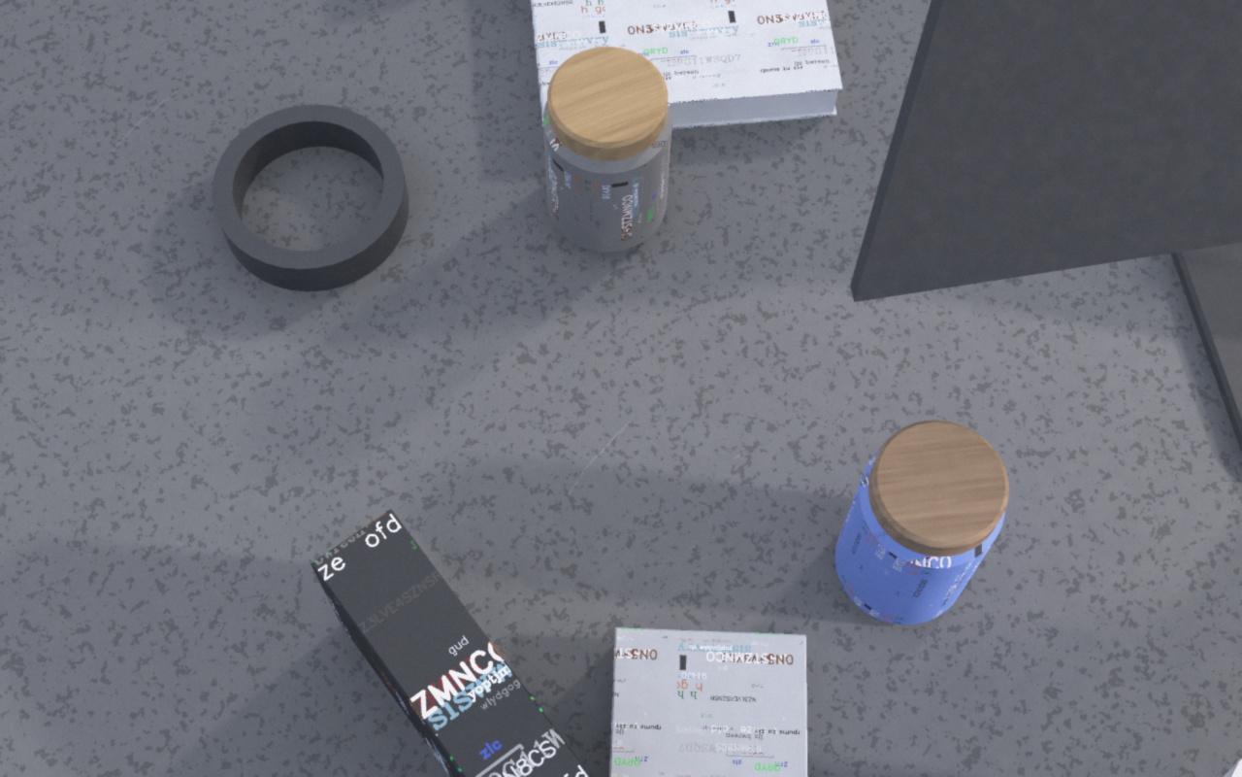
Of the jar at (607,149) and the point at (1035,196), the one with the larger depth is the jar at (607,149).
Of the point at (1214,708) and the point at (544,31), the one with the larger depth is the point at (544,31).
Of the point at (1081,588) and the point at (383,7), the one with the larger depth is the point at (383,7).
